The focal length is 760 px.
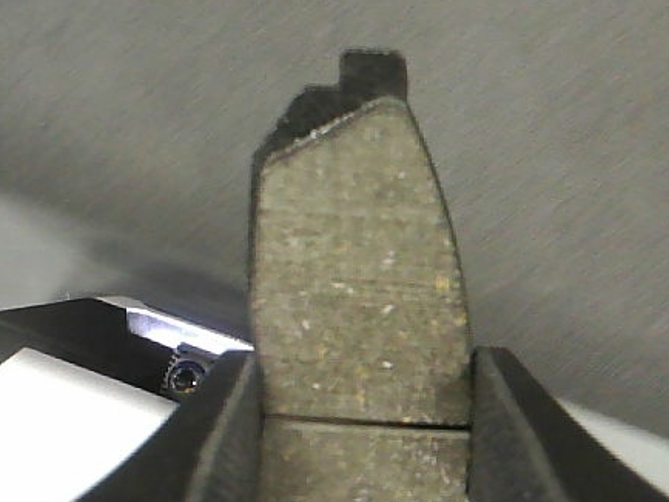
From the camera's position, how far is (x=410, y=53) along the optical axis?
28.1 cm

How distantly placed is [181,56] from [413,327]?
0.209 meters

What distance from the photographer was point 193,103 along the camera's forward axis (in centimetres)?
29.0

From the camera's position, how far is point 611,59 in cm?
27.2

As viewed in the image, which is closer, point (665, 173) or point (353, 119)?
point (353, 119)

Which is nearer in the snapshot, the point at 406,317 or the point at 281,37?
the point at 406,317

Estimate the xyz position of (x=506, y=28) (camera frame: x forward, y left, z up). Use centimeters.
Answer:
(27.6, -6.3, 8.1)

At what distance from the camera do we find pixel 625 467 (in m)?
0.085

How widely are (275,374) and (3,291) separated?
1054 mm

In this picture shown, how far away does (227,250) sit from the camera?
31.9cm

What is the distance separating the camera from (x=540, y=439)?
9.0cm

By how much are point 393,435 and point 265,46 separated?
0.662 ft

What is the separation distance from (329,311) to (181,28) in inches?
8.24

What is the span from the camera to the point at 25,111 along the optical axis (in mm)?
319

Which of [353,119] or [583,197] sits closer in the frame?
[353,119]

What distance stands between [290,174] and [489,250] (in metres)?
0.178

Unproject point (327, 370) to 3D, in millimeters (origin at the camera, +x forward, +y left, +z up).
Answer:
(116, 1, -18)

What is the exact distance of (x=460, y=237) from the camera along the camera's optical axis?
0.910ft

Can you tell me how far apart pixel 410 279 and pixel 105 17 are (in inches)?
8.98

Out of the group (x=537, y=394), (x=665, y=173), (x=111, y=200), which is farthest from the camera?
(x=111, y=200)

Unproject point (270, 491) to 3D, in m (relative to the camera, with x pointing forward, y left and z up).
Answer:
(0.120, 0.010, -0.037)

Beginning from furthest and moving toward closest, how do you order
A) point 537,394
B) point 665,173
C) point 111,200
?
1. point 111,200
2. point 665,173
3. point 537,394

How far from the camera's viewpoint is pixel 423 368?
0.116 m
